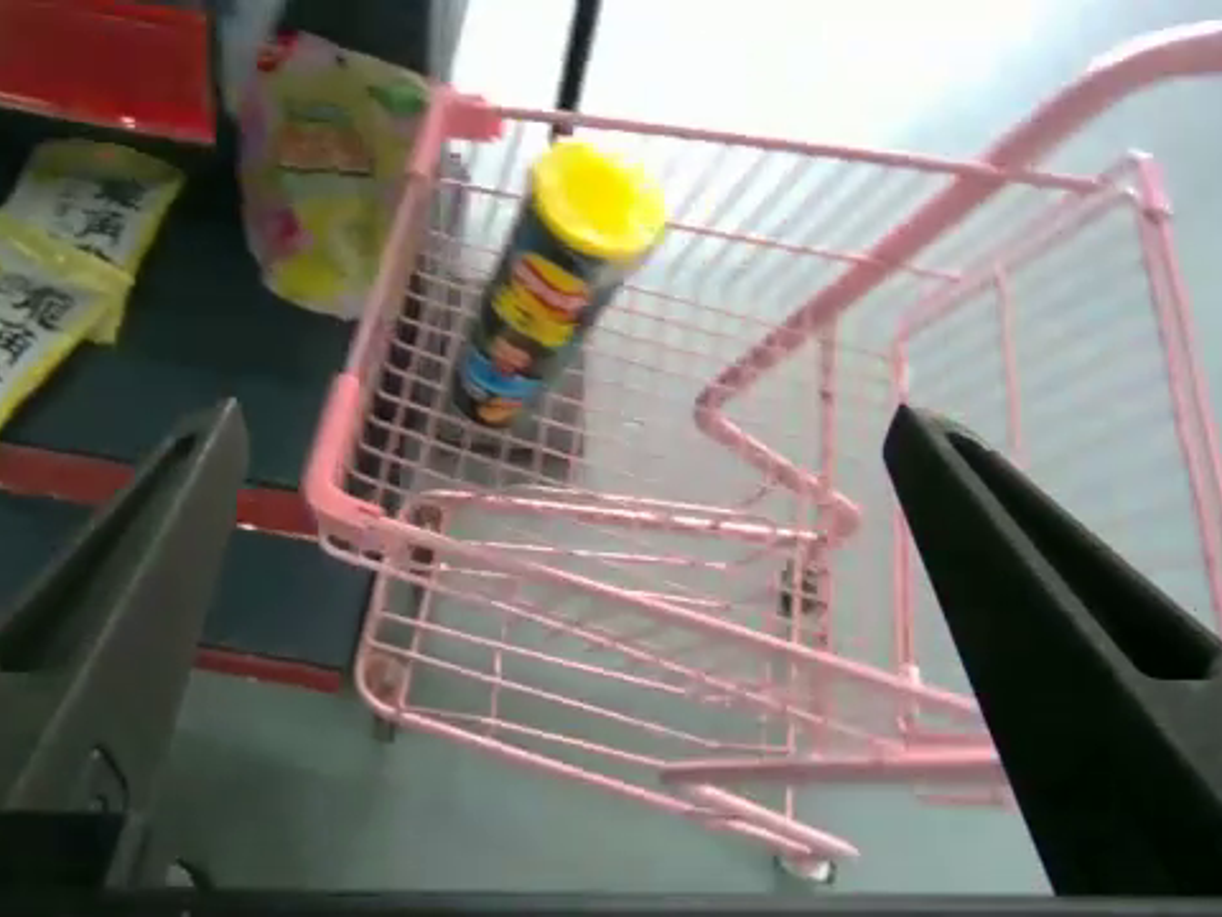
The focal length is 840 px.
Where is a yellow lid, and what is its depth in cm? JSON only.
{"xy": [599, 205], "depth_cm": 39.4}
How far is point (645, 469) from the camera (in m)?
1.23
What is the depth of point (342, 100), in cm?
58.2
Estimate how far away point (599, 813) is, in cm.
104.7
